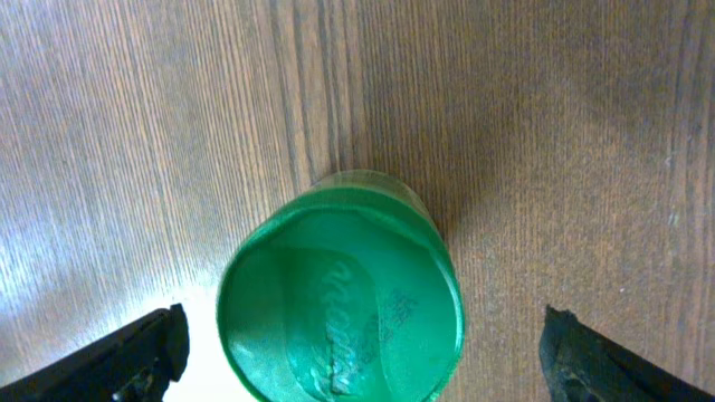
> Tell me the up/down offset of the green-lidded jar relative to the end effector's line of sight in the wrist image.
5 millimeters up
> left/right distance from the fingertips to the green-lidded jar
3 millimeters to the left
